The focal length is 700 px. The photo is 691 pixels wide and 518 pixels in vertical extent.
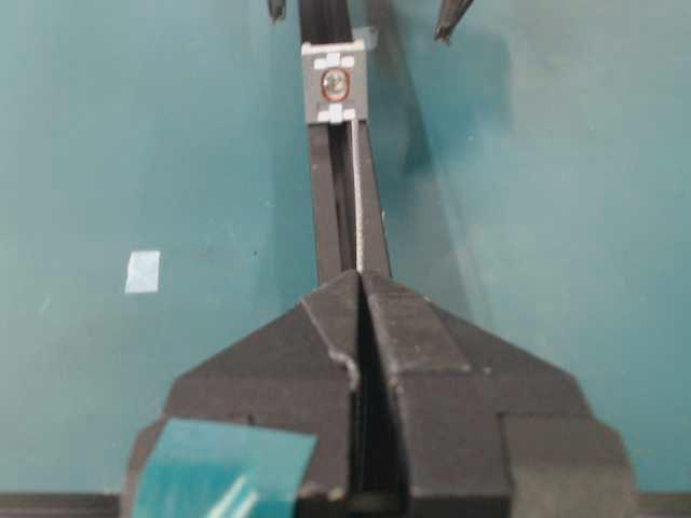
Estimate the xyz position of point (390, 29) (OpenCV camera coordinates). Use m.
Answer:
(0.023, -0.113, 0.330)

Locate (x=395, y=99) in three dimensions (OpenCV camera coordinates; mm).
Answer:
(23, -71, 295)

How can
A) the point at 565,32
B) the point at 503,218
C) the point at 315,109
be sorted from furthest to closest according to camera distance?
the point at 565,32, the point at 503,218, the point at 315,109

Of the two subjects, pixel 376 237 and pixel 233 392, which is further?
pixel 376 237

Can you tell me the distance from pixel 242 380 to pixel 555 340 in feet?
0.509

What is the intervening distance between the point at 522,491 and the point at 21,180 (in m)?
0.249

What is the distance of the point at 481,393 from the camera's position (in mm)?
83

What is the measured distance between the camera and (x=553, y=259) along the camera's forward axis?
0.781ft

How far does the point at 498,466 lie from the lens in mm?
72

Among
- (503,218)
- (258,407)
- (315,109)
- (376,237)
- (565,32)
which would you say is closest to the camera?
(258,407)

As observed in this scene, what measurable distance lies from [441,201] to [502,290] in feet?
0.147

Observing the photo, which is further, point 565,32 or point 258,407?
point 565,32

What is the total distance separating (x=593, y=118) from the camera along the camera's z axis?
28.6 cm

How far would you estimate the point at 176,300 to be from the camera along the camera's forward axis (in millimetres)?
229

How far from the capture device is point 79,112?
293 mm

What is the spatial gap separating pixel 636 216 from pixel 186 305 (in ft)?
0.525

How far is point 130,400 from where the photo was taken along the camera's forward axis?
0.676ft

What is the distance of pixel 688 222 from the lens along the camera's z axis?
9.75 inches

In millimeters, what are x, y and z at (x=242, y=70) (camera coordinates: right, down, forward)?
(-44, -88, 310)

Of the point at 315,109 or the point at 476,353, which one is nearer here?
the point at 476,353

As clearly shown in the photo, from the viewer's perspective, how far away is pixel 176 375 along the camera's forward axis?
8.32 inches

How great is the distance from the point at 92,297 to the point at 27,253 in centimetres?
3.4

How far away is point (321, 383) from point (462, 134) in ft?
0.706
